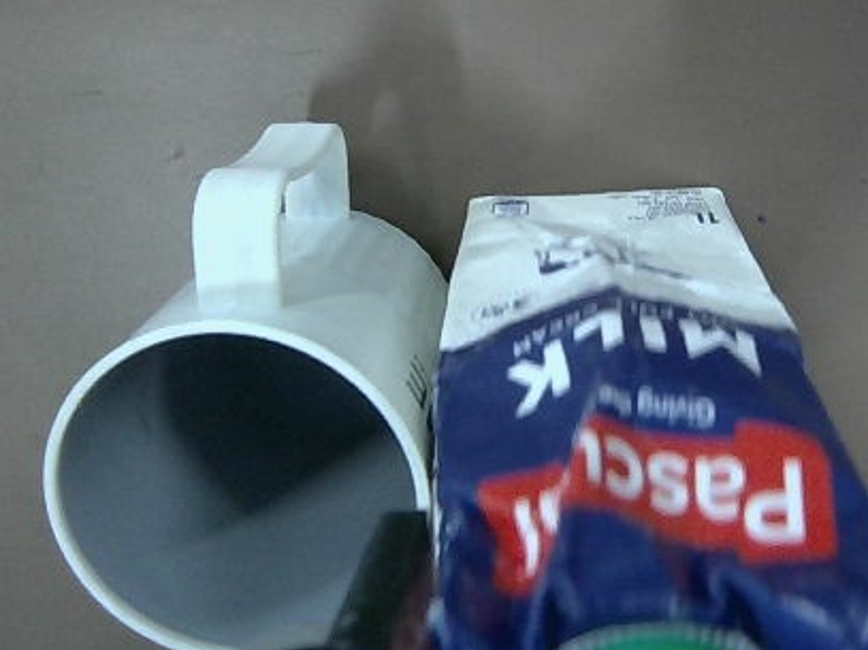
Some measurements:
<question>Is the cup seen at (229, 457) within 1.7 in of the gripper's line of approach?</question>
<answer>no</answer>
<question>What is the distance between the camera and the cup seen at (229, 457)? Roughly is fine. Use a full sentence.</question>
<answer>In this image, the depth of the cup seen at (229, 457) is roughly 10 in.</answer>
